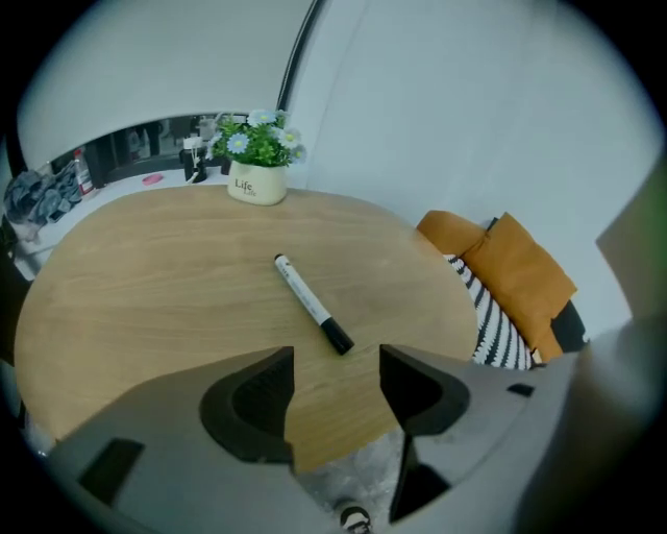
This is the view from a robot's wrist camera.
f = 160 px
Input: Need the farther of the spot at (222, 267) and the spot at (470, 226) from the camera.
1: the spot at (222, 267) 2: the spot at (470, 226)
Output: 2: the spot at (470, 226)
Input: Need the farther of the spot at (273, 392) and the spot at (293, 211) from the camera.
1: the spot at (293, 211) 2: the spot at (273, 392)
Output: 1: the spot at (293, 211)
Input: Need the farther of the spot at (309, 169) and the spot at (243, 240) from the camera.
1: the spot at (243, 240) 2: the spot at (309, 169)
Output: 2: the spot at (309, 169)
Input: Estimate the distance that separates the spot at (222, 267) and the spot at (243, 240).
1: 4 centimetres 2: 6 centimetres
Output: 2: 6 centimetres
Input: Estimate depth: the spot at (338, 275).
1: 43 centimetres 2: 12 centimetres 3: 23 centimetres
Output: 3: 23 centimetres
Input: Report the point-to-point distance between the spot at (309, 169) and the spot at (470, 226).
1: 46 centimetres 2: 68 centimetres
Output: 2: 68 centimetres
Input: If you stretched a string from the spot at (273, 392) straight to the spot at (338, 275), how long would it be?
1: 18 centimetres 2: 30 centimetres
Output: 1: 18 centimetres
